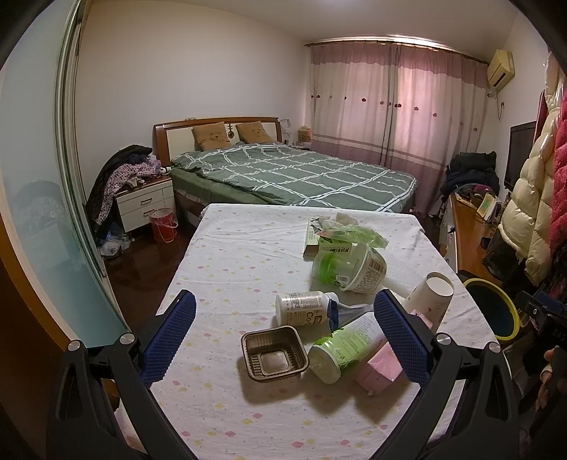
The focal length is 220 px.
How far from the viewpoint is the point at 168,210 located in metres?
1.859

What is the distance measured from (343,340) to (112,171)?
2.160m

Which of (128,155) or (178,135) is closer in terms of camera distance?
(128,155)

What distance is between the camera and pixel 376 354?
0.203 meters

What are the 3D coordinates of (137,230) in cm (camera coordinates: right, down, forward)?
(-142.8, -3.1, 181.8)

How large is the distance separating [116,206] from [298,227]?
1.851m

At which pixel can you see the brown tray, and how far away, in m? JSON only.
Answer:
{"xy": [273, 354], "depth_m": 0.256}

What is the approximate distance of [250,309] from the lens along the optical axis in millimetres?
323

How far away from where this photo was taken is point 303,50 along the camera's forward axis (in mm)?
2876

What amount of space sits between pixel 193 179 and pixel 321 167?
1232mm

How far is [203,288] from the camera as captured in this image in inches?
13.97

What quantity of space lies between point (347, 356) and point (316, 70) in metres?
4.089

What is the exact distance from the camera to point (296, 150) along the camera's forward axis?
2.879m

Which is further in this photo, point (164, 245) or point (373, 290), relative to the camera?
point (164, 245)

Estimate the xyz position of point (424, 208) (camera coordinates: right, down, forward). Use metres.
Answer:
(2.012, -0.345, 2.597)

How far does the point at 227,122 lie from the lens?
248.8 cm

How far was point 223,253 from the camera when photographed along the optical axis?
1.465ft

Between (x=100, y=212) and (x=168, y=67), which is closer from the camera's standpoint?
(x=100, y=212)
